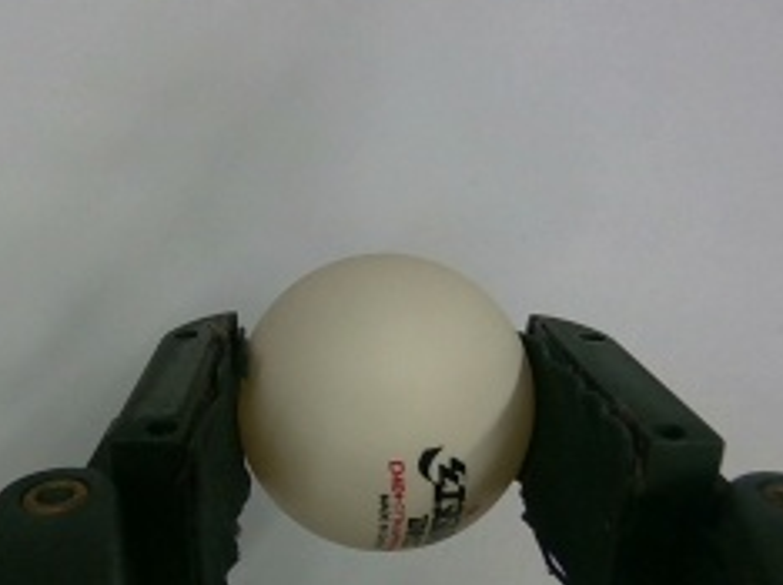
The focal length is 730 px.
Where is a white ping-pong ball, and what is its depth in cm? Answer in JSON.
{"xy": [383, 402], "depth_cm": 7.5}
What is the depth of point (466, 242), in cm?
18.9
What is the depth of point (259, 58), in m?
0.197
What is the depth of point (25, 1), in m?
0.199
